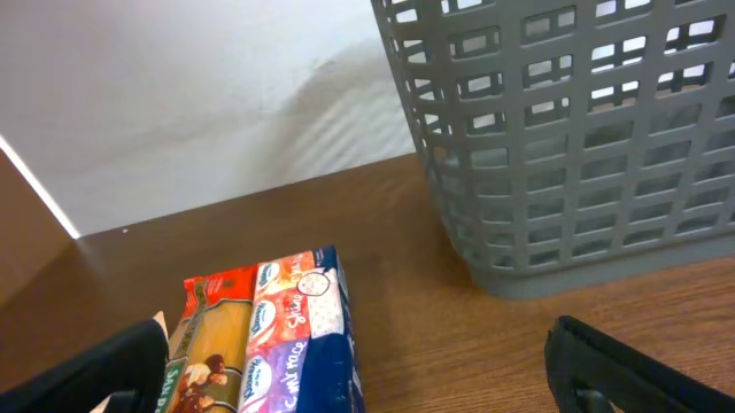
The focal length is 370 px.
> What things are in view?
grey basket, snack packages, wooden table, gripper fingers
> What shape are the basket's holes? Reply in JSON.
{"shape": "rectangular"}
> Please tell me whether the surface at (x=179, y=221) or the surface at (x=208, y=250) is farther from the camera.
The surface at (x=179, y=221)
> For this image, determine the depth of the plain white wall @ (x=172, y=93). I need it in inches. No need to be exact. Say it as you would aloud.
Twenty-two inches
> How do the surface at (x=670, y=219) and the surface at (x=223, y=40) compare, which is closer to the camera?
The surface at (x=670, y=219)
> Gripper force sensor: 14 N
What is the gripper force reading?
14 N
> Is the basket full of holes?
yes, it is
